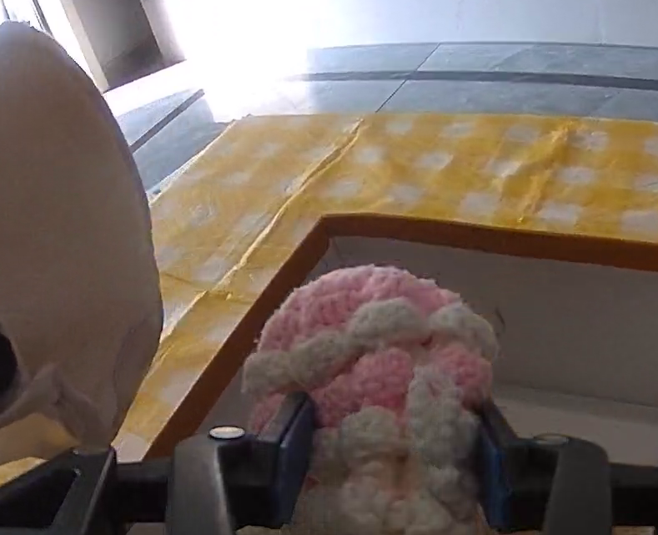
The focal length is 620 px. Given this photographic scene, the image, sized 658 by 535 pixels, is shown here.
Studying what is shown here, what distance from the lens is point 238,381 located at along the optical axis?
0.263 m

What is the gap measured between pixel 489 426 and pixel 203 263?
1.351ft

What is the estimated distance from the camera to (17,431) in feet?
0.512

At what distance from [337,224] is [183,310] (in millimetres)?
202

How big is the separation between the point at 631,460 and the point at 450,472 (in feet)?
0.660

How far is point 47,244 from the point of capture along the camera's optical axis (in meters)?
0.162

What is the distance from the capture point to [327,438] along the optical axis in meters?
0.126

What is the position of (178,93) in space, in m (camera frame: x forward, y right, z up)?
(2.016, -0.513, 0.579)

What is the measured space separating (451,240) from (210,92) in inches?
70.97

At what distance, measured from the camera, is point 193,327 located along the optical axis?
1.460 ft

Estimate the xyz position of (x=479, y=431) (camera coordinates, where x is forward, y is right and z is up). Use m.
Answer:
(0.117, 0.029, -0.032)

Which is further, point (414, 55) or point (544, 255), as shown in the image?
point (414, 55)

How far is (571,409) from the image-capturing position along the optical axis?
29.9 centimetres

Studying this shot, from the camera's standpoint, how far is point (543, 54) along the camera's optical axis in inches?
58.56

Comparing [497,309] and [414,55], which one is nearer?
[497,309]

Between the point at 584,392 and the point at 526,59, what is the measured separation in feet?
4.513

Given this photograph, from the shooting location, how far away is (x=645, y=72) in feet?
4.263

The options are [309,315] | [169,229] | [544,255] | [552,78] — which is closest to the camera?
[309,315]

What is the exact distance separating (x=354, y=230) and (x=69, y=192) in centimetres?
16.1

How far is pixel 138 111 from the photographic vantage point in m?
2.018

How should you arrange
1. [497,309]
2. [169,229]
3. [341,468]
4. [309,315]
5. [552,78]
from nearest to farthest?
[341,468]
[309,315]
[497,309]
[169,229]
[552,78]

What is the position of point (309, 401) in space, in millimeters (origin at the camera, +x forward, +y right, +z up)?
(133, -4, -29)

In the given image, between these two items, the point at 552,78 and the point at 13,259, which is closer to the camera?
the point at 13,259
